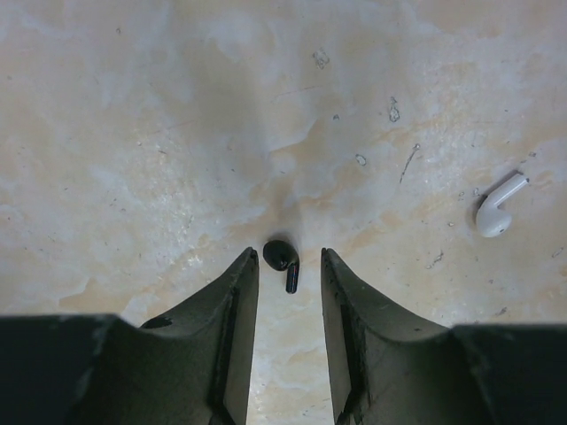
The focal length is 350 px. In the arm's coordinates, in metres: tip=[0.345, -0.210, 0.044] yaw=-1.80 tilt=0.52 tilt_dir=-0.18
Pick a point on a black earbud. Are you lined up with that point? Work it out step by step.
Black earbud: at (282, 257)
Where the gripper would land: (292, 232)
Error right in the image ~ -0.005 m
Error up in the image ~ -0.010 m
Image right, in the arm's axes = (cos(yaw), sin(yaw)) = (cos(-1.80), sin(-1.80)) = (-0.227, -0.974)
Image up, in the arm's axes = (-sin(yaw), cos(yaw)) = (0.974, -0.227)
Move = error right * image right + error up * image up = -0.005 * (-0.227, -0.974) + (-0.010) * (0.974, -0.227) = (-0.009, 0.007) m
New position = tip + move = (0.345, -0.210) + (-0.009, 0.007) = (0.336, -0.203) m
Length of the move = sqrt((-0.009)**2 + 0.007**2) = 0.011 m
Lined up (within 0.02 m)? 0.011 < 0.02, so yes
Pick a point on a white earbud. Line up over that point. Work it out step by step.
White earbud: at (493, 220)
Where the gripper would land: (292, 232)
Error right in the image ~ 0.094 m
Error up in the image ~ 0.010 m
Image right, in the arm's axes = (cos(yaw), sin(yaw)) = (cos(-1.80), sin(-1.80)) = (-0.227, -0.974)
Image up, in the arm's axes = (-sin(yaw), cos(yaw)) = (0.974, -0.227)
Move = error right * image right + error up * image up = 0.094 * (-0.227, -0.974) + 0.010 * (0.974, -0.227) = (-0.012, -0.094) m
New position = tip + move = (0.345, -0.210) + (-0.012, -0.094) = (0.333, -0.304) m
Length of the move = sqrt((-0.012)**2 + (-0.094)**2) = 0.095 m
Already lined up (within 0.02 m)? 0.095 >= 0.02, so no
